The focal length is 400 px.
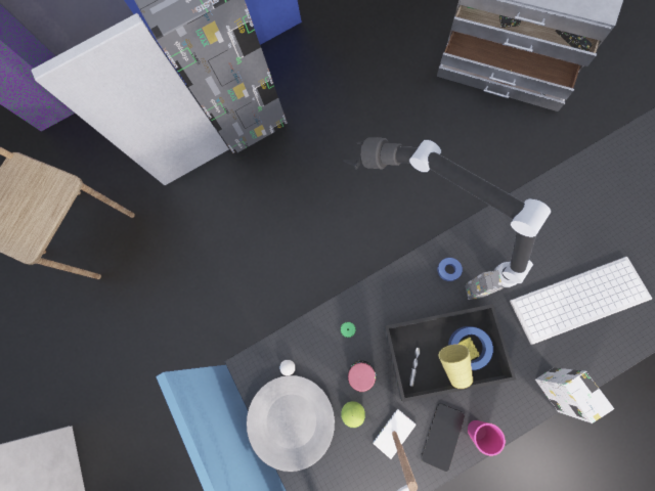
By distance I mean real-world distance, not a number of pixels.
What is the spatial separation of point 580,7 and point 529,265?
4.966 ft

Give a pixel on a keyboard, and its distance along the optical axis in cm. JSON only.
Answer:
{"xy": [579, 300], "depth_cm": 112.6}

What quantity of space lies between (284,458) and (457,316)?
0.629 metres

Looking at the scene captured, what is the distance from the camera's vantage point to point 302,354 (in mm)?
1172

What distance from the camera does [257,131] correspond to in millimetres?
2210

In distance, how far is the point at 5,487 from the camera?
1.552 m

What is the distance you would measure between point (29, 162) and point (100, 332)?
0.905 m

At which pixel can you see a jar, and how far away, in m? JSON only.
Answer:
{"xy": [361, 375], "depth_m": 1.028}

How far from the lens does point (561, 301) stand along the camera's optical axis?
1126 millimetres

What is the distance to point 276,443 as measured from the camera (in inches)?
43.84

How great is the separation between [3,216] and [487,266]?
204.4 centimetres

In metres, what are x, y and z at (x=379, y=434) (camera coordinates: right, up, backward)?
(0.142, -0.518, -1.093)

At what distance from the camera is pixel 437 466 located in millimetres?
1059

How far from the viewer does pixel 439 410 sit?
3.585 ft

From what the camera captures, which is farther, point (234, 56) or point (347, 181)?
point (347, 181)

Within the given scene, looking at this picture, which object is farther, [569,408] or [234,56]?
[234,56]

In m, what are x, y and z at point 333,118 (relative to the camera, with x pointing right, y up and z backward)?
(0.032, 0.733, -2.290)

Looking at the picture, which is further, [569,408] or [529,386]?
[529,386]

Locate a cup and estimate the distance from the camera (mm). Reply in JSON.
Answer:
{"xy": [486, 437], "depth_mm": 1058}

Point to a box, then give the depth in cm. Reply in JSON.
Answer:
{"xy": [574, 394], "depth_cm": 92.9}

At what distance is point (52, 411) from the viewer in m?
2.018
